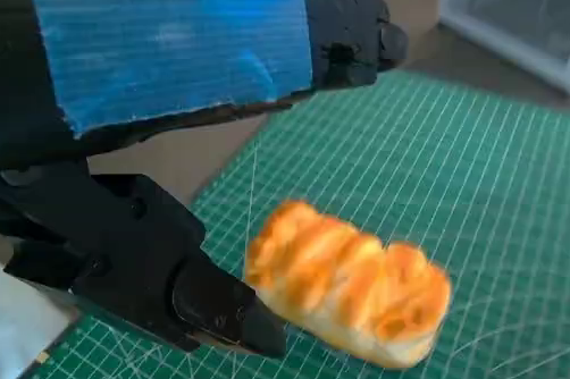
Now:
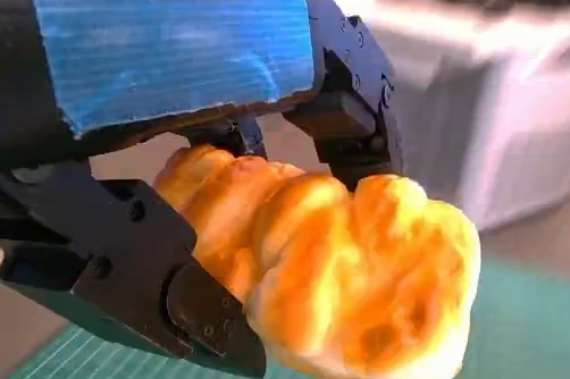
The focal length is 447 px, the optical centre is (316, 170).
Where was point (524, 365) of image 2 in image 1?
out of view
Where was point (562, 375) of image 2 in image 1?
out of view
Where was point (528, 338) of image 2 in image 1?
out of view
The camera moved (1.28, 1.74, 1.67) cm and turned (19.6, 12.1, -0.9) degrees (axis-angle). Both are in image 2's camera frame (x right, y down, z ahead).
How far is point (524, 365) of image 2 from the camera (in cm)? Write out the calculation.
In image 1: out of view, so can't triangulate
Depth by eye ≈ 27.8 cm
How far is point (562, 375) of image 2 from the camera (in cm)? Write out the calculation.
In image 1: out of view, so can't triangulate
Depth by eye ≈ 27.3 cm
